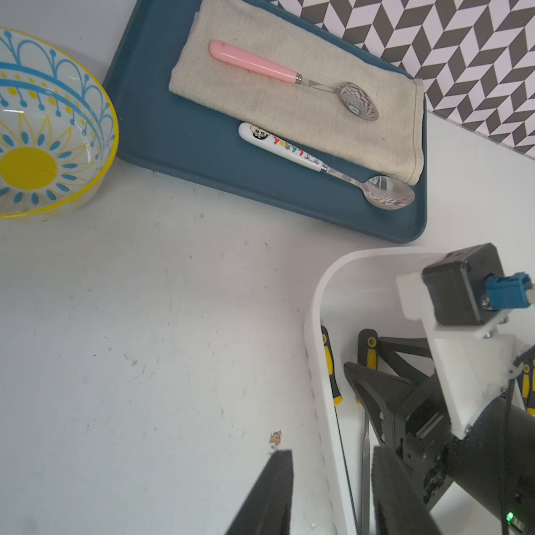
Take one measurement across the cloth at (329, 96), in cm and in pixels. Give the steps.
Real size ≈ 27.6 cm
Endpoints: (188, 38), (421, 135)
Size in pixels = √((421 - 188)² + (135 - 38)²) = 252 px
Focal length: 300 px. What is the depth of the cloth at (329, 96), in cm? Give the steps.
Depth = focal length × real size / size in pixels = 300 × 27.6 / 252 = 32.9 cm
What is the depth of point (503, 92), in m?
0.405
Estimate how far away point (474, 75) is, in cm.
38.7
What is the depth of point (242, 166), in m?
0.293
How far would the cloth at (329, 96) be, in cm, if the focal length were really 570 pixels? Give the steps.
Depth = focal length × real size / size in pixels = 570 × 27.6 / 252 = 62.4 cm
